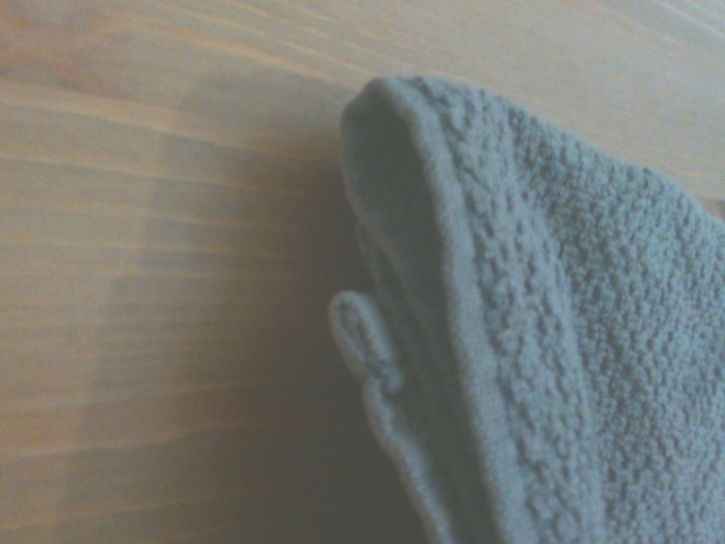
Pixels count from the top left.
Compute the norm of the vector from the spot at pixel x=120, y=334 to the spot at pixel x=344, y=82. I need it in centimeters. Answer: 6.8
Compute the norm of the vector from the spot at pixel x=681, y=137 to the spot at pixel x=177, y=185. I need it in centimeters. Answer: 18.3
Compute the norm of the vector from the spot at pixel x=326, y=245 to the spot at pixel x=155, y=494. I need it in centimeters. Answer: 5.4
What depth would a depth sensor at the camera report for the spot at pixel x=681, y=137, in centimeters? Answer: 23.1
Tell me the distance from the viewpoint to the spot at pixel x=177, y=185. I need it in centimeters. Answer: 11.5
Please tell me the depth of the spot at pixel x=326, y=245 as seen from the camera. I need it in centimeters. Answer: 13.3
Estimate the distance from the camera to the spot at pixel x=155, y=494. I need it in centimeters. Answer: 10.9
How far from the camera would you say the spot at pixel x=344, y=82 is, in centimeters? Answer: 14.0
